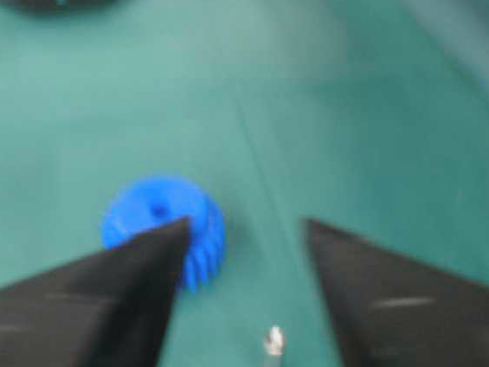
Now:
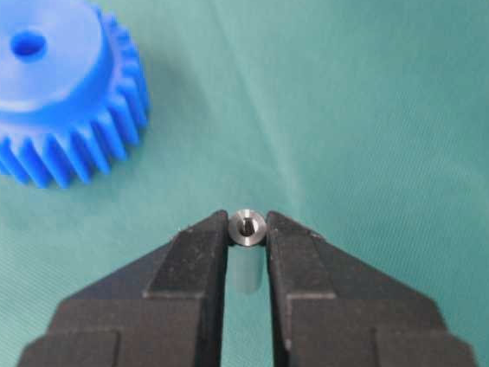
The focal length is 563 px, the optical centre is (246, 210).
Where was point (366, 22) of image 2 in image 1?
[372, 204]
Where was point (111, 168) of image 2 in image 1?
[198, 290]
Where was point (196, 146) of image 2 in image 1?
[255, 279]
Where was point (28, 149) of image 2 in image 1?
hidden
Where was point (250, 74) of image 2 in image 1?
[293, 234]
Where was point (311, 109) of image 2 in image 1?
hidden
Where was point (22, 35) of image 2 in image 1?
[155, 202]
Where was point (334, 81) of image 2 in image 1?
hidden
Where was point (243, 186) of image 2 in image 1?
[286, 308]
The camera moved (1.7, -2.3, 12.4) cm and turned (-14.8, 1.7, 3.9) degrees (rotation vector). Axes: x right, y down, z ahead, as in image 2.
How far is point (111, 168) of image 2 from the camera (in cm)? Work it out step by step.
In image 1: (198, 290)
Lens distortion: small
Without the rotation = (198, 290) rotated by (14.8, -1.7, -3.9) degrees = (182, 148)
Parallax in x = 182 - 111 = 71 px
Pixels from centre = 182 - 246 = -64 px
Depth = (focal length * move right - pixels from centre * move ahead) / parallax = (563 * 1.7 - (-64) * 12.4) / 71 = (957.1 - (-793.6)) / 71 = 1750.7 / 71 = 24.7 cm
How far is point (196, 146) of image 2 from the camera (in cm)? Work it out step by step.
In image 1: (255, 279)
Lens distortion: small
Without the rotation = (255, 279) rotated by (14.8, -1.7, -3.9) degrees = (238, 133)
Parallax in x = 238 - 196 = 42 px
Pixels from centre = 238 - 246 = -8 px
Depth = (focal length * move right - pixels from centre * move ahead) / parallax = (563 * 1.7 - (-8) * 12.4) / 42 = (957.1 - (-99.2)) / 42 = 1056.3 / 42 = 25.1 cm
